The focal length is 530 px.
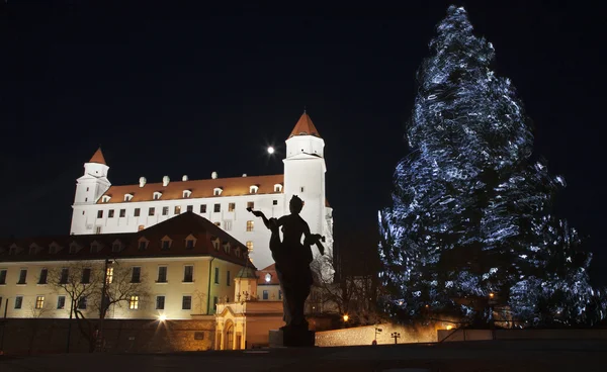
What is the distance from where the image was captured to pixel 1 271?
54062 mm

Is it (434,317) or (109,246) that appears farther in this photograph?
(109,246)

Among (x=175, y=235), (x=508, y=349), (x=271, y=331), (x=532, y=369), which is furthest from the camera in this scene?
(x=175, y=235)

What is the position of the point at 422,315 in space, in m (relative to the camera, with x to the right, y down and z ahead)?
(5.44, 5.95, 24.09)

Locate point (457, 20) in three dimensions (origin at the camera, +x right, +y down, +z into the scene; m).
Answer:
(7.95, -8.52, 27.11)

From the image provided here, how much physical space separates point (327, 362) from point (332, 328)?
32.5 metres

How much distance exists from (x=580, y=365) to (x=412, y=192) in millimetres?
18102

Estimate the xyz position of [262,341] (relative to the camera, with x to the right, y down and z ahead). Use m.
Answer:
(-3.25, 12.32, 41.75)

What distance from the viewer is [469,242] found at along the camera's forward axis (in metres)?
22.2

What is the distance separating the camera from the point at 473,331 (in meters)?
20.5

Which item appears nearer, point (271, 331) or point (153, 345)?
point (271, 331)

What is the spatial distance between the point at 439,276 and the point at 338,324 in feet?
65.1

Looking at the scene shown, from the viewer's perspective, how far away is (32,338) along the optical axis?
46625 mm

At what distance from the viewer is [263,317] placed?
42094mm

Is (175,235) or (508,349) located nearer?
(508,349)

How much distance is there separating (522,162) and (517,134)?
4.47ft

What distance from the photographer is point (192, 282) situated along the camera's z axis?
4816 centimetres

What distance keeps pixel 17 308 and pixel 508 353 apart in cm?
5416

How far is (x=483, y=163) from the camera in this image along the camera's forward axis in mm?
23172

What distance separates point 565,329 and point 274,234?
1306 centimetres

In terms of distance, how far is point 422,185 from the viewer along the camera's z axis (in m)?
24.5

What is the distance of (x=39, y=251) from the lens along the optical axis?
55406mm

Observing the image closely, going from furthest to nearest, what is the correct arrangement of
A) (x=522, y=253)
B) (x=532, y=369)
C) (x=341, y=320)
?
(x=341, y=320), (x=522, y=253), (x=532, y=369)
